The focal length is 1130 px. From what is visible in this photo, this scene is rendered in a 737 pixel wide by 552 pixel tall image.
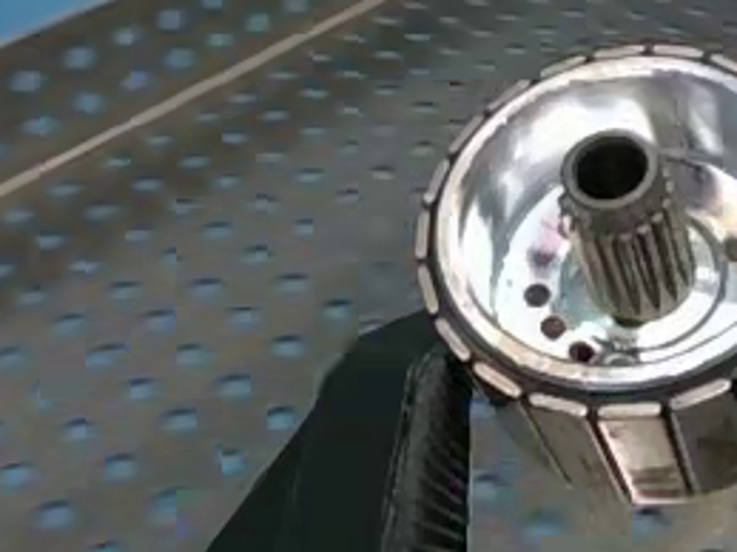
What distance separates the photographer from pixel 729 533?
0.708 feet

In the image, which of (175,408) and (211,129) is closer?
(175,408)

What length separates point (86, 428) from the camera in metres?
0.251

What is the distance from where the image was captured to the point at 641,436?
0.085m

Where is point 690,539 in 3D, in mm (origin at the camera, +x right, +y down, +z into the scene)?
(63, 52, 216)

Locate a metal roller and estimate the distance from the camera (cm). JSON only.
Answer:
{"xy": [633, 266], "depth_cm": 8.5}

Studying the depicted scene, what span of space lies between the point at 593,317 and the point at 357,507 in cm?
2.8

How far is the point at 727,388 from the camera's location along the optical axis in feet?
0.267

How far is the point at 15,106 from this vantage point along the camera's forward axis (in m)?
0.300

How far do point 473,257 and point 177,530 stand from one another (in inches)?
5.92

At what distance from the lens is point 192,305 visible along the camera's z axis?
27.2cm

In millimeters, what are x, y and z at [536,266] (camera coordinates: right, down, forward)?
(14, -1, 94)

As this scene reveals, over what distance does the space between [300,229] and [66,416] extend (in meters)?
0.073

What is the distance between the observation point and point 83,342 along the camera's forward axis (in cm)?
26.7

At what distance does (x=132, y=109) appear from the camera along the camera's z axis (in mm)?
323

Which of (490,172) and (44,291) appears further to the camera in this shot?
(44,291)

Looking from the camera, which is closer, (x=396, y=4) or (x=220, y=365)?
(x=220, y=365)

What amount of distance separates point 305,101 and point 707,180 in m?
0.244
